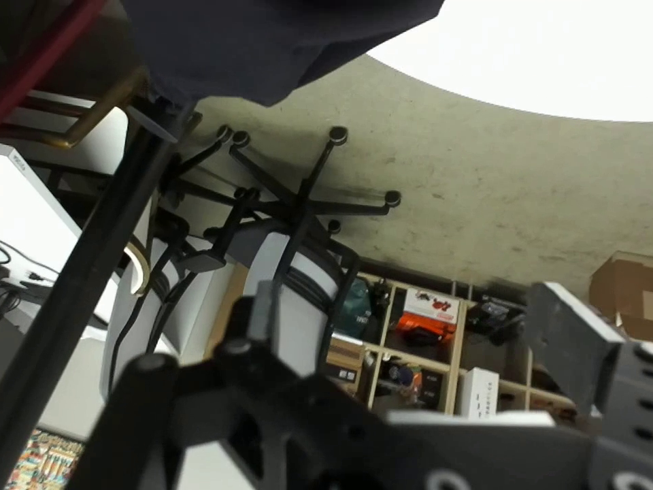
(1) Do you see a shelf anywhere?
Solution: Yes.
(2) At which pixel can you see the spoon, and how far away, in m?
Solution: I don't see the spoon anywhere in the frame.
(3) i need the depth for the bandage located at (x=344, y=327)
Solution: I'd need a view that shows the bandage, and this one doesn't.
